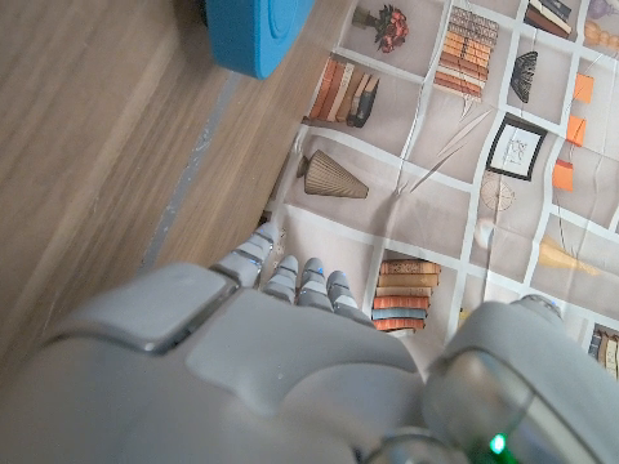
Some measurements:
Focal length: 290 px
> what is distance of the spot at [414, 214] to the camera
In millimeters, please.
~523 mm
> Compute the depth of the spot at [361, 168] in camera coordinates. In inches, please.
~21.2 in
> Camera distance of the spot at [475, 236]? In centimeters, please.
~49.9 cm
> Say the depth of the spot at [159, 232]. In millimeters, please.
~255 mm
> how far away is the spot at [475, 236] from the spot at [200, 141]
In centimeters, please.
~47.2 cm
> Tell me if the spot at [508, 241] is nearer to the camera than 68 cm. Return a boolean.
true
